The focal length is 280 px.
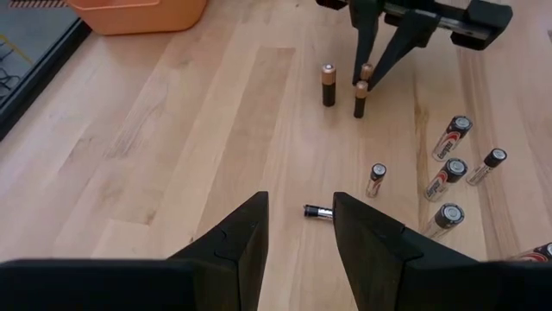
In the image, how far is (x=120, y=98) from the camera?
0.360m

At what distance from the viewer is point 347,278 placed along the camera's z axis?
21.3 cm

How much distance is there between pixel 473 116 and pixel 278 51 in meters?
0.232

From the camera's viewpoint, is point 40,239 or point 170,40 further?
point 170,40

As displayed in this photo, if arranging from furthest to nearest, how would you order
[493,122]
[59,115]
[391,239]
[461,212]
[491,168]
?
1. [59,115]
2. [493,122]
3. [491,168]
4. [461,212]
5. [391,239]

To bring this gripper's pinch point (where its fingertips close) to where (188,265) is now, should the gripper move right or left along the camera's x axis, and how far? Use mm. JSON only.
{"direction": "left", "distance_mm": 21}

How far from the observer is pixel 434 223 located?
196mm

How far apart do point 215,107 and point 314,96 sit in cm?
11.5

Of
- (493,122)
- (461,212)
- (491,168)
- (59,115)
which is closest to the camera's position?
(461,212)

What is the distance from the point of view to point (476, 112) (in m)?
0.270

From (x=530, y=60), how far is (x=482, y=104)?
8.2cm

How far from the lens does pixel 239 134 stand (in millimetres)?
300

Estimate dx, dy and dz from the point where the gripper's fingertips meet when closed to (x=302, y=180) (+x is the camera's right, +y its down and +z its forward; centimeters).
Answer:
(1.2, 0.2, 15.2)

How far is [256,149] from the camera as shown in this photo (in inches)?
11.32

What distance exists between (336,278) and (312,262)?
0.022 metres

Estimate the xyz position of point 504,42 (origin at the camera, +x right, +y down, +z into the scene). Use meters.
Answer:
(0.254, -0.130, 0.311)

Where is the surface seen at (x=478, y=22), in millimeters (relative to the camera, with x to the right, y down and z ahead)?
(164, -112, 227)

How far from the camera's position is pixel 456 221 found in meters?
0.176

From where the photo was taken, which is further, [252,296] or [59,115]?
[59,115]

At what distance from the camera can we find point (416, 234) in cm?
7.0

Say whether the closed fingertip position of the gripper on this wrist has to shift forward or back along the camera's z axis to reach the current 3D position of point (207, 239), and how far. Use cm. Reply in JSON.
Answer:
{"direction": "back", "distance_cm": 4.2}

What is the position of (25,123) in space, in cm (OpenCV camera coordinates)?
(-33.0, -4.5, 36.1)

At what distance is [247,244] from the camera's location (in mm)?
66

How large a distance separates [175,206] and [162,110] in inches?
5.18

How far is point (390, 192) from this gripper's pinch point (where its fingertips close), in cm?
16.0

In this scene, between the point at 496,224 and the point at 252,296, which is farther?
the point at 496,224

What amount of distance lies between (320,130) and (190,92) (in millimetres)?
171
